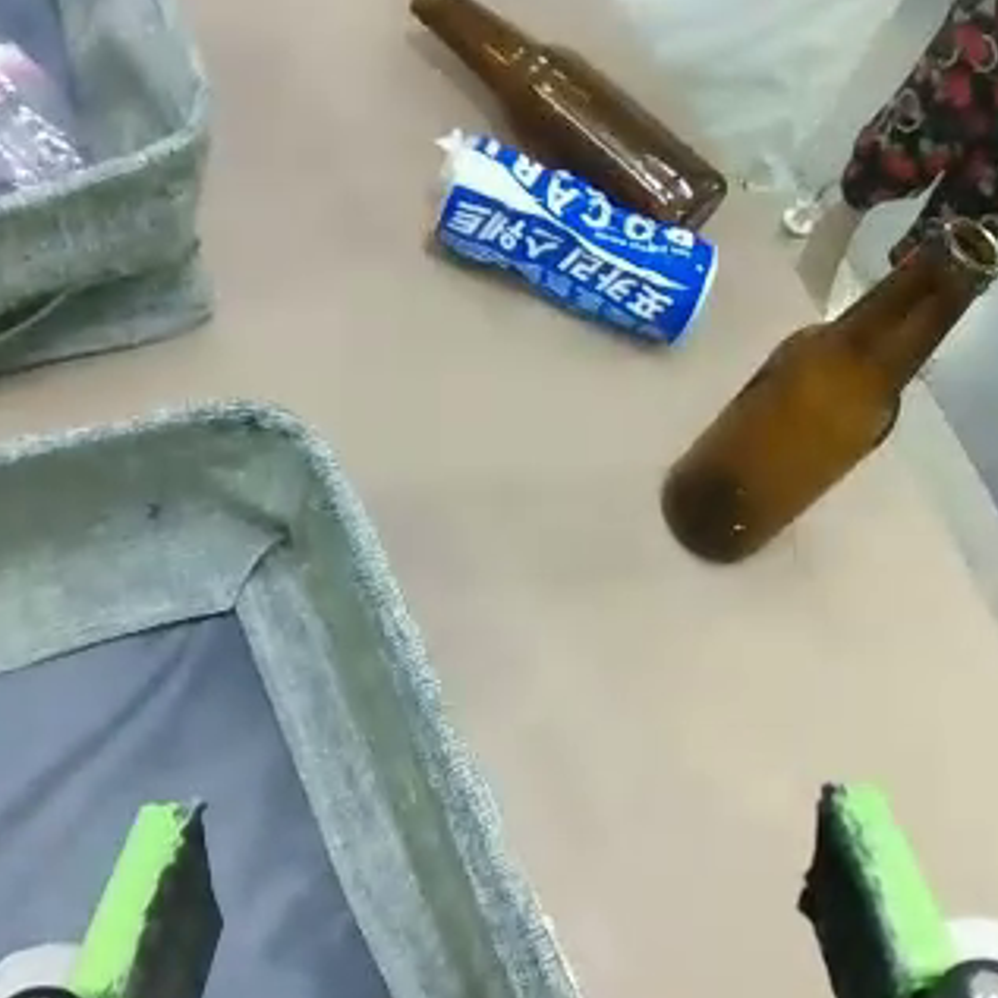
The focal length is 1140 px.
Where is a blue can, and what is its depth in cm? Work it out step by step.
Location: (524, 218)
Edges: (445, 180), (700, 304)
Span in the image = √((700 − 445)² + (304 − 180)²) = 284 px
Real span ≈ 12.5 cm
Distance = focal length × real span ÷ span in the image = 1140 × 12.5 ÷ 284 = 50.2 cm
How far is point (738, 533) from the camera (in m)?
0.465
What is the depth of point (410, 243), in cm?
51.7
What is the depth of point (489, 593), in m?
0.448
